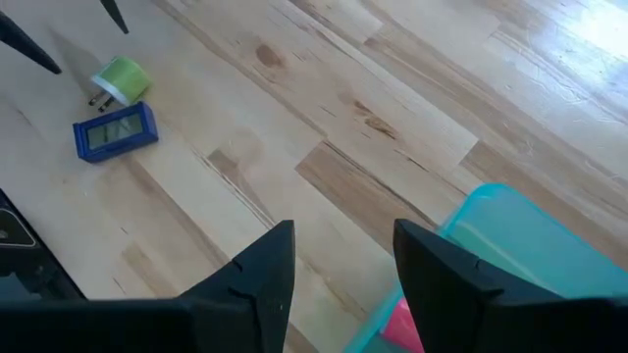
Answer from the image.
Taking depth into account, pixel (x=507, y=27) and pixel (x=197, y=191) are 34.0 cm apart.
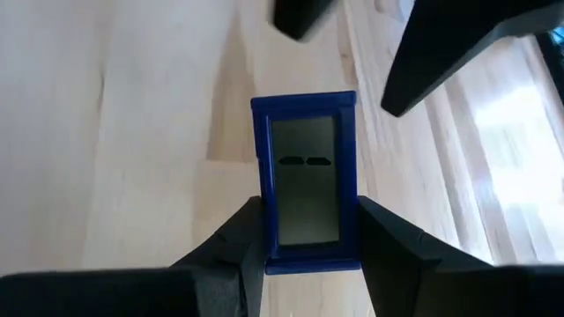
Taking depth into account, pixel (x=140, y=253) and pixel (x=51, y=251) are 3.2 cm apart.
